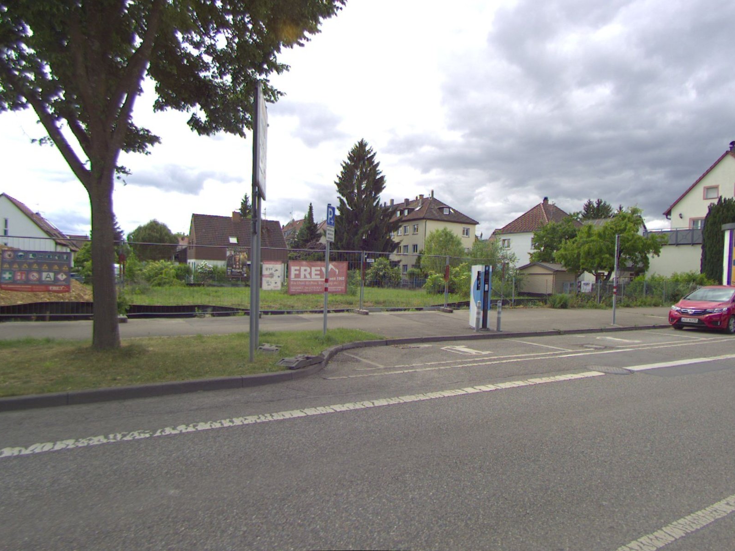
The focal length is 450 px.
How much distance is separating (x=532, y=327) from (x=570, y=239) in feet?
96.5

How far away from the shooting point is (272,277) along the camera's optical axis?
43.9ft

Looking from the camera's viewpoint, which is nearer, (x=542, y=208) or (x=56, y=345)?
(x=56, y=345)

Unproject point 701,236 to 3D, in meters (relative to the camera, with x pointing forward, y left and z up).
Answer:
(30.12, -21.94, 2.49)

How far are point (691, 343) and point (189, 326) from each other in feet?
39.5

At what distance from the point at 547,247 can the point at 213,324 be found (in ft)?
117

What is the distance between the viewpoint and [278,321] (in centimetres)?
1214

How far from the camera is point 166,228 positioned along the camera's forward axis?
217 ft

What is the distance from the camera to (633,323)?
50.4ft

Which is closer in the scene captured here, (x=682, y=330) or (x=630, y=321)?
(x=682, y=330)

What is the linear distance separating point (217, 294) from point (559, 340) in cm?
2086

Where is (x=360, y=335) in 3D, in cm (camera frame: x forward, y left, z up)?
(1016, 16, -129)

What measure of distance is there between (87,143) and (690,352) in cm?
1177

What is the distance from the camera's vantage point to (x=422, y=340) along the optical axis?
10413 millimetres

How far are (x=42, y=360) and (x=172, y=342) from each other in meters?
2.01

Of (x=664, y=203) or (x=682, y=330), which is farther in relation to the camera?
(x=664, y=203)

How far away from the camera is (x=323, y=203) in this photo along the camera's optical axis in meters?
9.52

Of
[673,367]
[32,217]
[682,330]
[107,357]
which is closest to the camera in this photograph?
[107,357]

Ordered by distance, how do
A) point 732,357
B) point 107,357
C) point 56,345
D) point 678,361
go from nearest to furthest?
point 107,357
point 56,345
point 678,361
point 732,357

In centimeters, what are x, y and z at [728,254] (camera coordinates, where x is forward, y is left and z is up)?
(2192, -1727, 96)

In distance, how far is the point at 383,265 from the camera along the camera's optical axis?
178 ft

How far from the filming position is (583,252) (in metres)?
33.9

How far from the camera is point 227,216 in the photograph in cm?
5759
